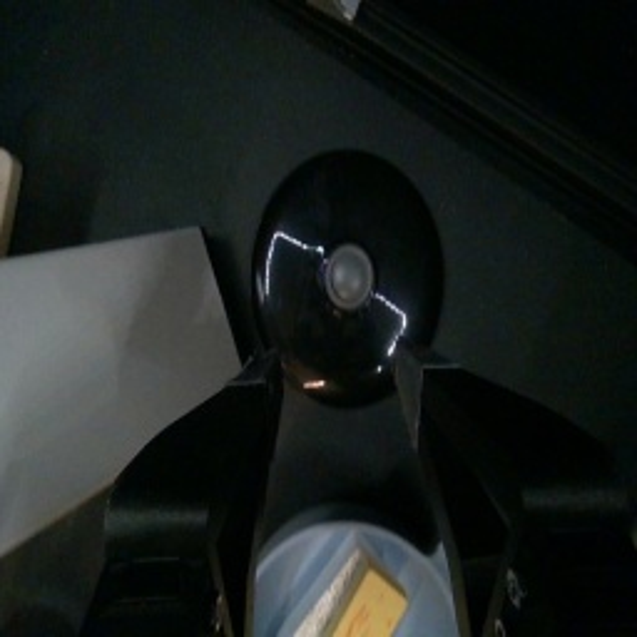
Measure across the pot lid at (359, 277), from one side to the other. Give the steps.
True span ≈ 12.0 cm
Edges: (255, 277), (441, 277)
Apparent span = 441 − 255 = 186 px
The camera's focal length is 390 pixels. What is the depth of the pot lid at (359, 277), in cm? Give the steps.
Distance = focal length × true span / apparent span = 390 × 12.0 / 186 = 25.2 cm
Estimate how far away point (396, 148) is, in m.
0.259
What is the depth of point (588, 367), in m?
0.249
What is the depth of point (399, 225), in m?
0.249
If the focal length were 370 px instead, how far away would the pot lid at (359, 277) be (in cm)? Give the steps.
Distance = focal length × true span / apparent span = 370 × 12.0 / 186 = 23.9 cm
